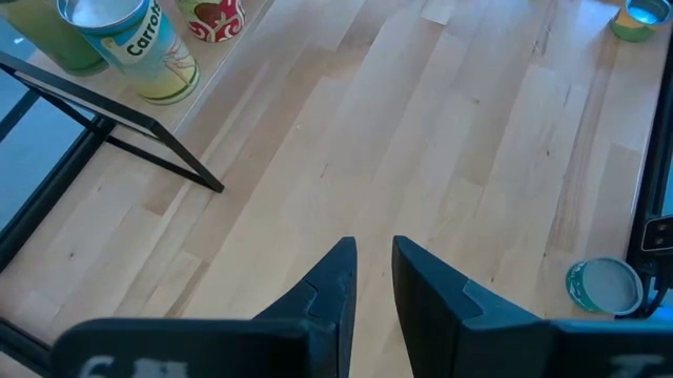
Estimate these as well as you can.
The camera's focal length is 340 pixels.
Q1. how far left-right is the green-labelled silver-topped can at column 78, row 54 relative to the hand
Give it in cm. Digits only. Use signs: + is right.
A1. -26.6

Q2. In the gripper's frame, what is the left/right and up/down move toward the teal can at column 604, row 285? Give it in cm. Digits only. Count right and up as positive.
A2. +29.3, -17.6

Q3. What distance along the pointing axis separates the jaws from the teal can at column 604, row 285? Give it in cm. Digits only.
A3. 23.1

